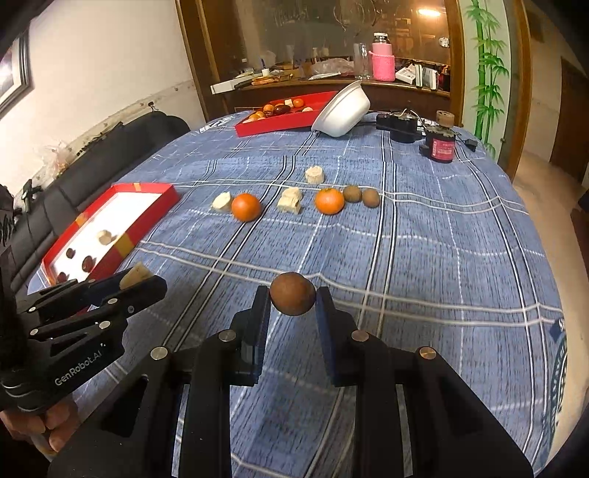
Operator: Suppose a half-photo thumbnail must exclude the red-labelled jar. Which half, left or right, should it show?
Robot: left
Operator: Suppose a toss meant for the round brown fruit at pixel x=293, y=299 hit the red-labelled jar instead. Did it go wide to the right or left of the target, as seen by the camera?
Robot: right
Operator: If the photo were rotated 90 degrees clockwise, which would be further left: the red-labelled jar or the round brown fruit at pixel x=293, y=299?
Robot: the round brown fruit
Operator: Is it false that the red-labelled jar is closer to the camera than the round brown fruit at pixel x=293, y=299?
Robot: yes
